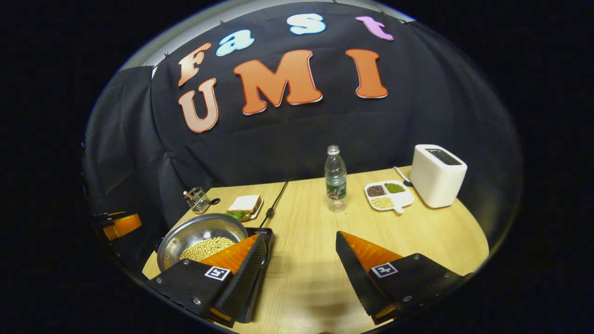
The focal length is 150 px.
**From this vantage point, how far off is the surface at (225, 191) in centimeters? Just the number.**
68.8

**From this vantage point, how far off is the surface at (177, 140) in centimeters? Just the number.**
72.6

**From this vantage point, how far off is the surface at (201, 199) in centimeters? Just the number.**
55.5

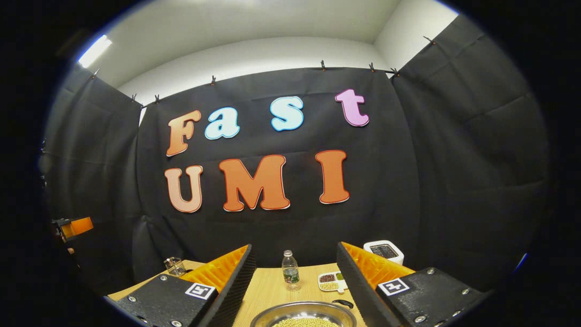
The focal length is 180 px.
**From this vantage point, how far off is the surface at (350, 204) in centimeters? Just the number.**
85.7

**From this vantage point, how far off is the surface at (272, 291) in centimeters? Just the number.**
49.4

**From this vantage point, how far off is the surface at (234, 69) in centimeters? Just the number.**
111.1

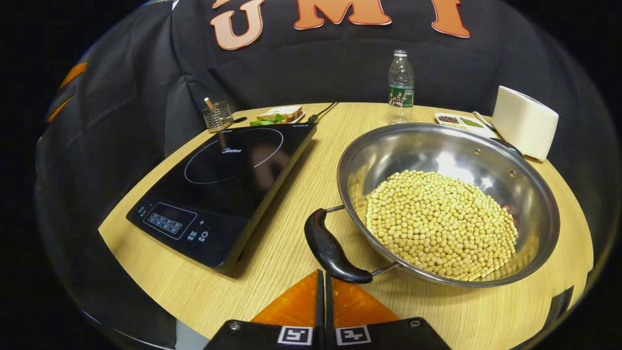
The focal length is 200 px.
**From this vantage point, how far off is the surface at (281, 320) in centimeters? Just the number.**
7.5

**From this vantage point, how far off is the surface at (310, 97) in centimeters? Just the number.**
77.3

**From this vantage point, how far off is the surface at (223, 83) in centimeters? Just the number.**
83.6

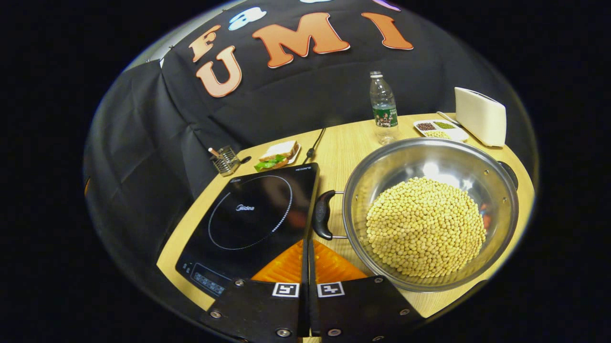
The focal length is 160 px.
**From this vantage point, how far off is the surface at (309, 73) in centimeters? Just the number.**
51.0

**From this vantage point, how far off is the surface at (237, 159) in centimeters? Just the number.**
56.5

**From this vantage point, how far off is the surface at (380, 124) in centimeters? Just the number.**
33.2

